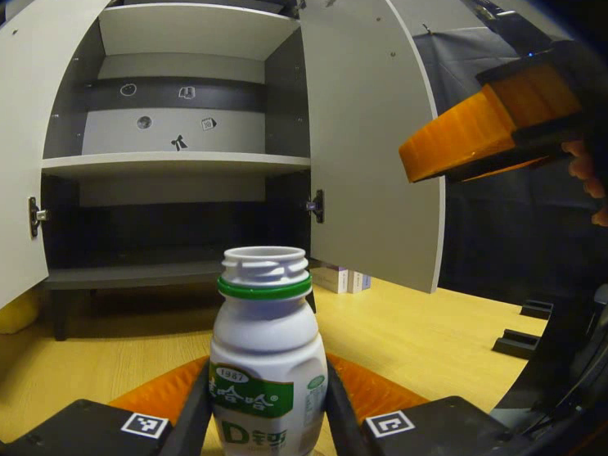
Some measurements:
the bottle at 267,363 depth estimate: 3.4 inches.
distance between the table at 439,337 and the bottle at 267,363: 17.4 inches.
direct distance point 51,229–point 159,131: 15.2 inches.
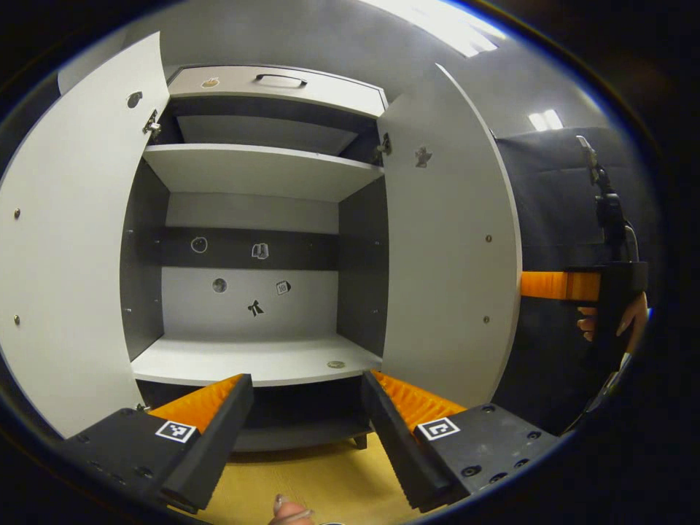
point 369,225 depth estimate: 20.9 inches.
distance between point 174,377 and point 369,225: 20.7 inches.
direct distance point 200,358–point 360,259: 17.3 inches.
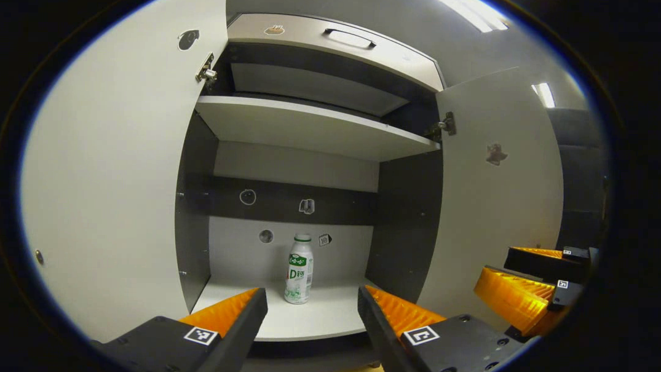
the small white bottle at 299,269 depth estimate: 15.2 inches.
distance between the small white bottle at 299,269 and point 360,96: 21.1 inches.
direct distance point 396,236–point 327,255: 8.4 inches.
